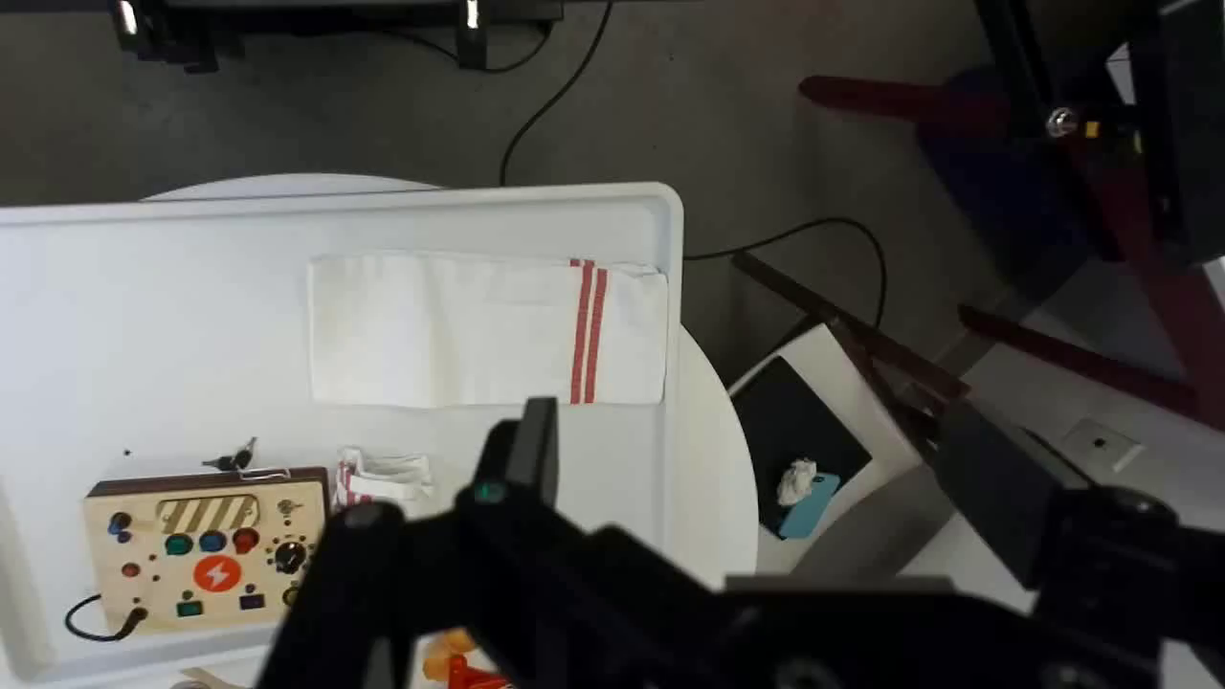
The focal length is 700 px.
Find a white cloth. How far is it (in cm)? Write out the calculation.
Position in the image: (444, 328)
Edge pixels: (311, 325), (665, 339)
Span in pixels = sqrt((665 - 311)^2 + (339 - 325)^2) = 354 px
Physical span: about 32.7 cm
Depth = focal length * physical span / span in pixels = 700 * 32.7 / 354 = 64.7 cm
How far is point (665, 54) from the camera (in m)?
1.36
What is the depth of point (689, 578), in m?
0.09
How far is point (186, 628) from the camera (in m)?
0.66
